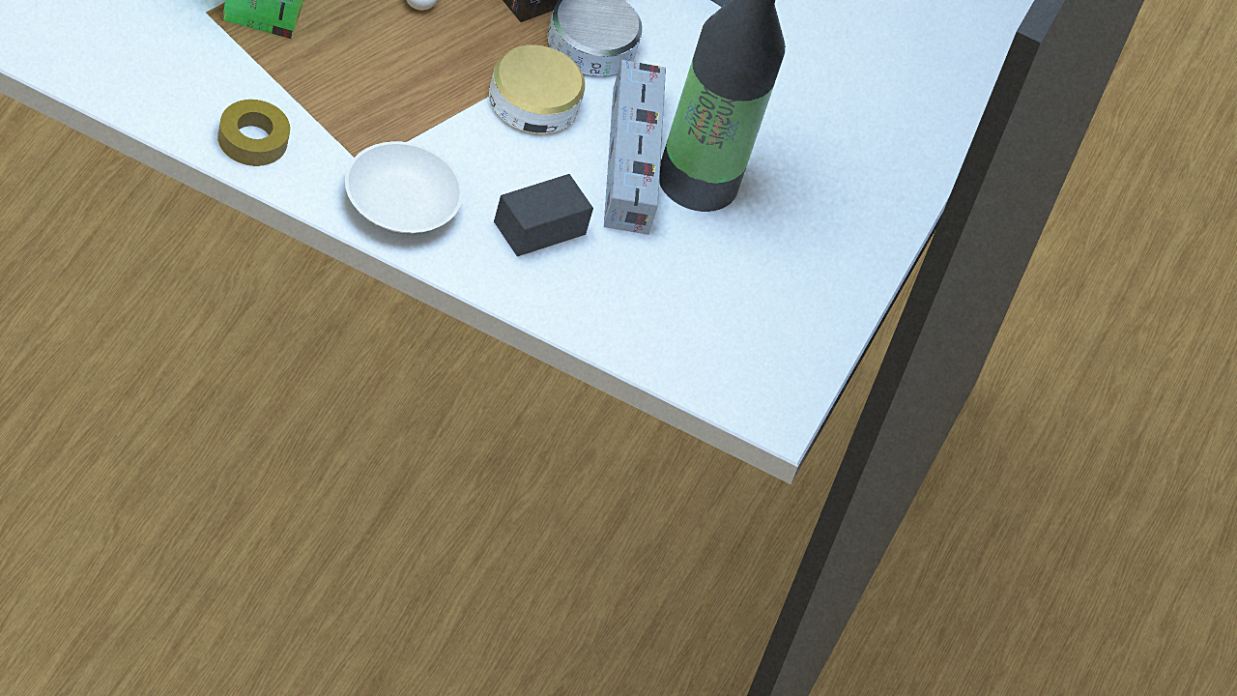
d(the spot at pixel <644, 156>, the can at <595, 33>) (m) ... 0.16
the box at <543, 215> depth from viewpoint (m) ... 3.27
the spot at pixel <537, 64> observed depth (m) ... 3.39
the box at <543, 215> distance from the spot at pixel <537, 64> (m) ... 0.18
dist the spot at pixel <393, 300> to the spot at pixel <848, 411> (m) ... 0.56
